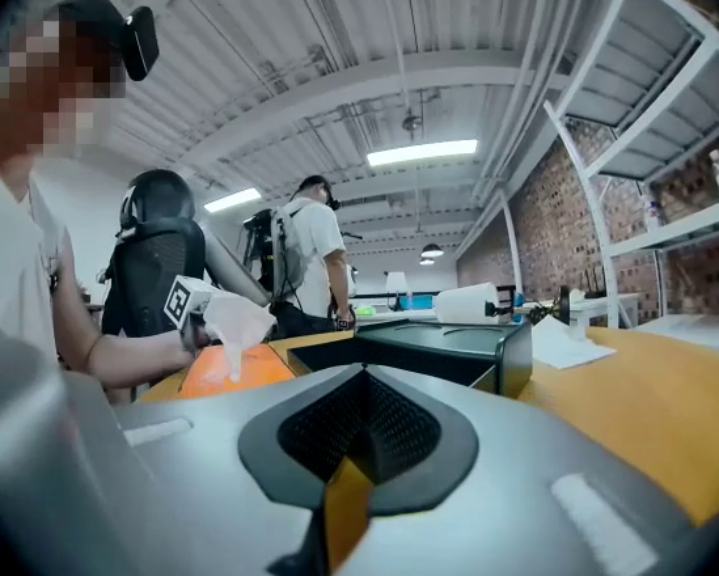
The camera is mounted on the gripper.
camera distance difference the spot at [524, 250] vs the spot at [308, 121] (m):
0.36
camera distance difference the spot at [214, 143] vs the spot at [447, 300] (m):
1.19
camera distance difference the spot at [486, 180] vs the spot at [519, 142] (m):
0.94
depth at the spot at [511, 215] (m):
2.49
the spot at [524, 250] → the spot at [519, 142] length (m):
1.48
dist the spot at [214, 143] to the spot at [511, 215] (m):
4.32
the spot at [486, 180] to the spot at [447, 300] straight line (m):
3.04
